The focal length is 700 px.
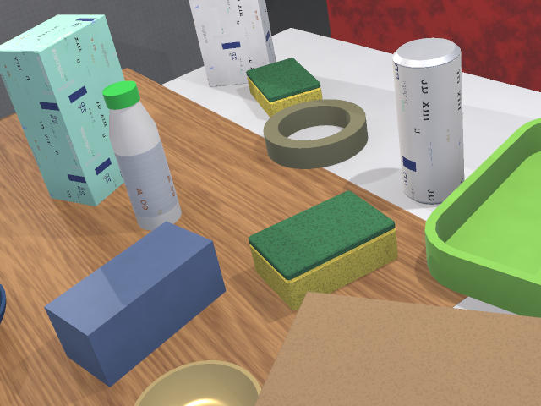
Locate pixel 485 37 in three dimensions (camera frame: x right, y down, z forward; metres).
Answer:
(0.269, -0.207, 0.876)

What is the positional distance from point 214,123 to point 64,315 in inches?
15.11

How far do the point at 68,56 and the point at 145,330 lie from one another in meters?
0.288

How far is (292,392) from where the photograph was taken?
33.5cm

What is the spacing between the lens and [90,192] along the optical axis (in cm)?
69.4

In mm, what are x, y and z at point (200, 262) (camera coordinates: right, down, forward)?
(-53, 45, 526)

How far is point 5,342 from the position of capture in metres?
0.550

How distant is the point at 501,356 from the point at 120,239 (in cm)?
40.3

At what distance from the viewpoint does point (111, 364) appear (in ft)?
1.589

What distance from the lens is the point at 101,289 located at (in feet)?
1.647

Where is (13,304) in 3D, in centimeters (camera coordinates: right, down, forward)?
(-22.0, 8.7, 59.0)

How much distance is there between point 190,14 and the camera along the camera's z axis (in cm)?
124.9

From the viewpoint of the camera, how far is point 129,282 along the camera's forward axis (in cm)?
50.4

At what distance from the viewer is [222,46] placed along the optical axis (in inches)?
34.57

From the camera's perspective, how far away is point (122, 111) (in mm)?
591

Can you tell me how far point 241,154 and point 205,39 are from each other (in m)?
0.210
